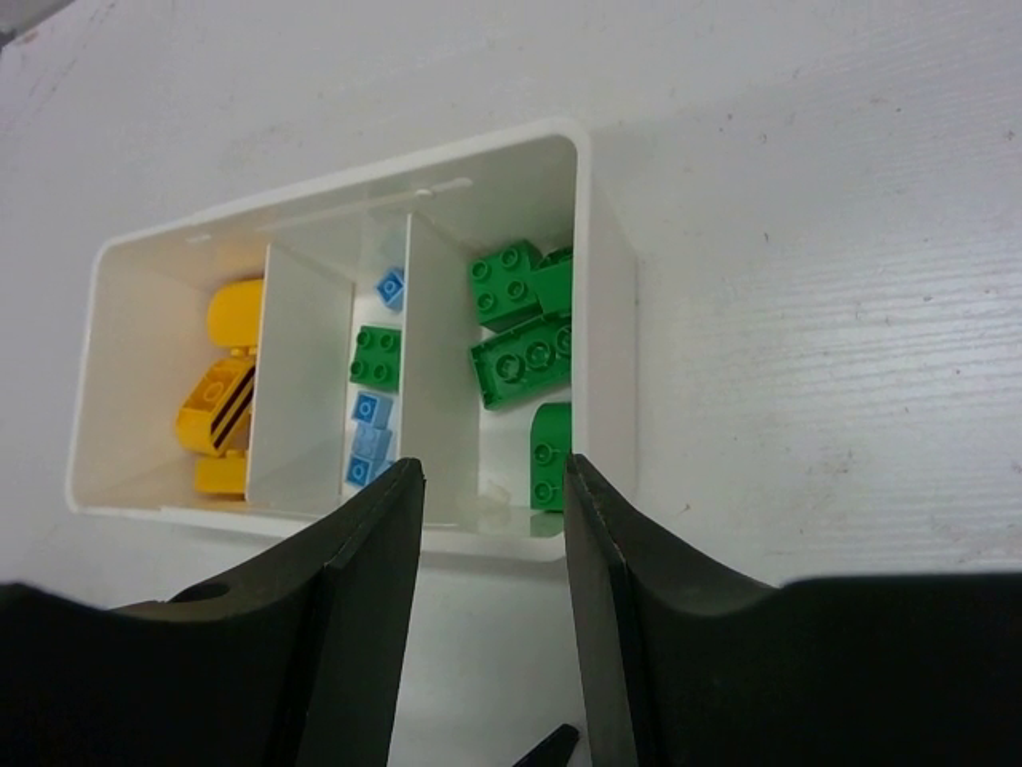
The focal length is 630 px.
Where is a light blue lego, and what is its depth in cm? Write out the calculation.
Pixel: (392, 286)
Endpoints: (390, 269), (390, 309)
Size in pixels = 309 - 269 = 40 px
Physical size: about 2.2 cm
Distance from the camera = focal length * physical size / size in pixels = 630 * 2.2 / 40 = 34.6 cm
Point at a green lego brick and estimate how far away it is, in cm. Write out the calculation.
Pixel: (519, 363)
Endpoints: (515, 328), (538, 391)
Size in pixels = sqrt((538 - 515)^2 + (391 - 328)^2) = 67 px
Physical size: about 3.2 cm
Distance from the camera = focal length * physical size / size in pixels = 630 * 3.2 / 67 = 30.1 cm
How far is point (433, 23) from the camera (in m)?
0.36
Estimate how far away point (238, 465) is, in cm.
34.1
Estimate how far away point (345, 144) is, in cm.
38.4
